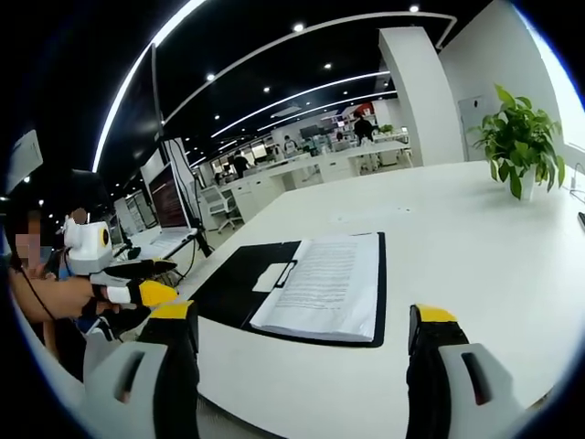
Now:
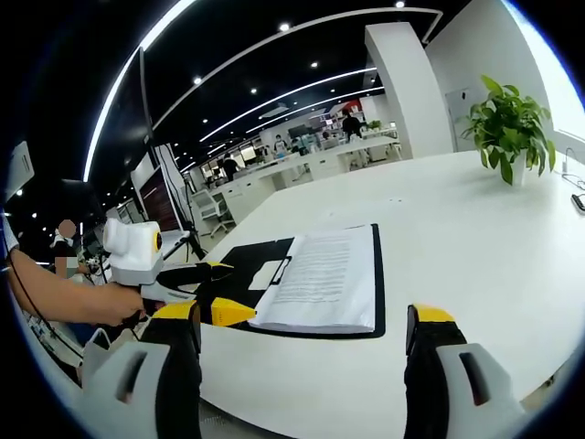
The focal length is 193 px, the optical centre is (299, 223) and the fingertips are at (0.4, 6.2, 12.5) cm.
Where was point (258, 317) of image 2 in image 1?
[260, 320]
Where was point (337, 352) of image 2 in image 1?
[338, 358]
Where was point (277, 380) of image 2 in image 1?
[276, 382]
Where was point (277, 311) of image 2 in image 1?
[280, 315]
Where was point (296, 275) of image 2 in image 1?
[300, 280]
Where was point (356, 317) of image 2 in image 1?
[356, 326]
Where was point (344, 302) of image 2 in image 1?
[345, 310]
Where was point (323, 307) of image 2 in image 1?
[324, 314]
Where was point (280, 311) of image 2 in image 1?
[282, 315]
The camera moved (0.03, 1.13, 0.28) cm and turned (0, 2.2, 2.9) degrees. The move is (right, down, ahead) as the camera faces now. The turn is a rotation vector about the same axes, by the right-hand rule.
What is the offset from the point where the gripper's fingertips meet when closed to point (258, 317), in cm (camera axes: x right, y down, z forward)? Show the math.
Match in image 1: (260, 320)
Lens distortion: small
Corrected for the turn = (260, 320) rotated by (0, -2.2, -2.9) degrees = (257, 323)
Shift in y = 323 − 317 = 6 px, too small to triangulate
Depth by eye ≈ 30.9 cm
Right of the camera ≈ -7.4 cm
Down from the camera ≈ 16.7 cm
From the fingertips = (right, down, depth) − fingertips = (-7.4, 16.7, 30.9) − (0.4, 6.2, 12.5) = (-7.8, 10.5, 18.4) cm
Between the fingers? no
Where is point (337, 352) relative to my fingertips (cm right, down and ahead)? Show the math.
Match in image 1: (338, 358)
Lens distortion: too large to triangulate
Depth by eye ≈ 21.4 cm
Right of the camera ≈ 5.1 cm
Down from the camera ≈ 17.3 cm
From the fingertips = (right, down, depth) − fingertips = (5.1, 17.3, 21.4) − (0.4, 6.2, 12.5) = (4.7, 11.1, 8.9) cm
Between the fingers? no
